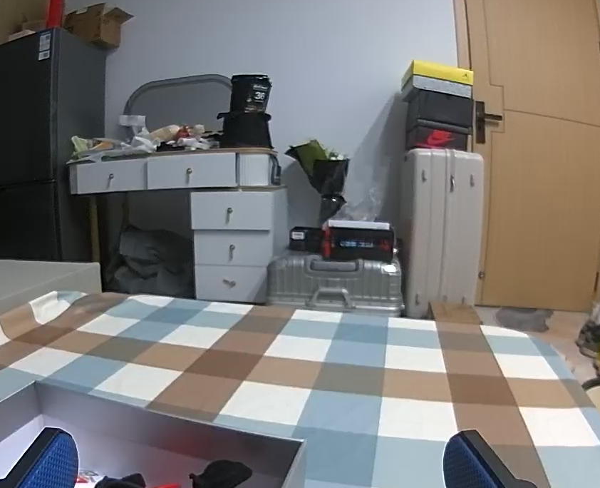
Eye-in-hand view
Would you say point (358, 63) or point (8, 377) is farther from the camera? Point (358, 63).
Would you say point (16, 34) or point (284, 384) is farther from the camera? Point (16, 34).
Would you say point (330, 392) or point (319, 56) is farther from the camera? Point (319, 56).
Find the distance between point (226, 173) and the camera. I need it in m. 1.71 m.
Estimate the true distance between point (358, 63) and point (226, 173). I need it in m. 0.90 m.
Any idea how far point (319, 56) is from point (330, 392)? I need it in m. 1.98 m.
